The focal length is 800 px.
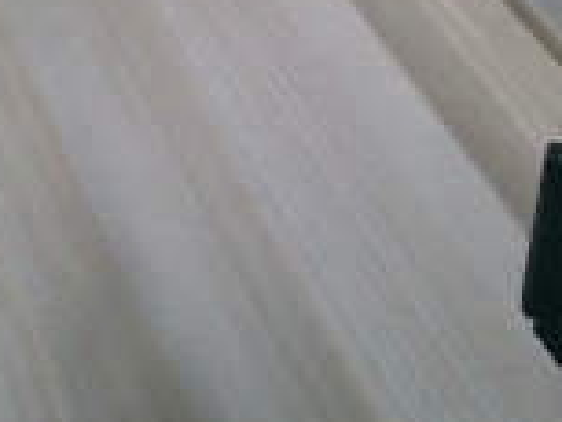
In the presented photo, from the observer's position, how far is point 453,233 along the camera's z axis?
0.517 feet

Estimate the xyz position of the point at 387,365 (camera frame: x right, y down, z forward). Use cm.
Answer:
(1.8, 2.6, 14.5)

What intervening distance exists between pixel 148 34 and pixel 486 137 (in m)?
0.074

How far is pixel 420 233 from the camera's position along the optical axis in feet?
0.515

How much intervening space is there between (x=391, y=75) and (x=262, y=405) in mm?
74

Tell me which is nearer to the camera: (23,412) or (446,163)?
(23,412)

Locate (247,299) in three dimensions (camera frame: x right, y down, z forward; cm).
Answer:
(-0.6, 1.6, 14.8)

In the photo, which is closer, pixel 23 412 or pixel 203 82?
pixel 23 412

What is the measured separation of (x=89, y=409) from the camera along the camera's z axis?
5.41 inches

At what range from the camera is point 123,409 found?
0.453ft

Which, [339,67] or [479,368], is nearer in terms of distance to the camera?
[479,368]

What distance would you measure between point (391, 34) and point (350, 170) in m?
0.036

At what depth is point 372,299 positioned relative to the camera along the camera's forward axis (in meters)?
0.150

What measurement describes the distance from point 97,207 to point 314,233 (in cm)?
4.2

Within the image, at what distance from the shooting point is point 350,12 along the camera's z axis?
0.180 metres

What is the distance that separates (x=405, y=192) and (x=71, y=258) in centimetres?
6.6

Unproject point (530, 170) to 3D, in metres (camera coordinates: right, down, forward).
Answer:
(0.048, -0.008, 0.165)

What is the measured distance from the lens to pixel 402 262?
15.4 centimetres

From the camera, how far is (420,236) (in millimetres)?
157

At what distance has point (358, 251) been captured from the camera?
0.506ft
